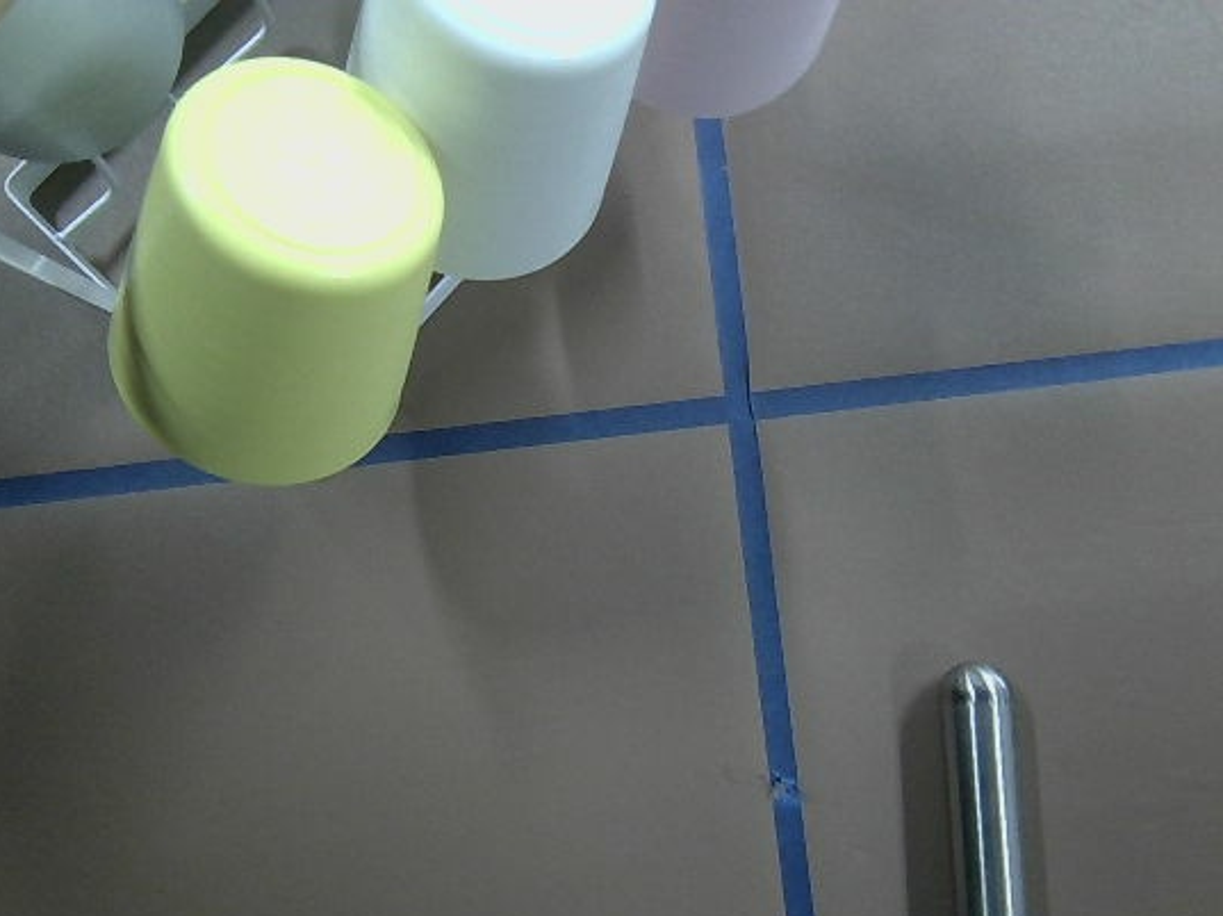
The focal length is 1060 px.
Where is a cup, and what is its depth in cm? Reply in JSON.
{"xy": [265, 329], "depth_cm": 22.0}
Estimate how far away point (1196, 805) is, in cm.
37.5
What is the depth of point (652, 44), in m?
0.261
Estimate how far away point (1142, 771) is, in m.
0.374
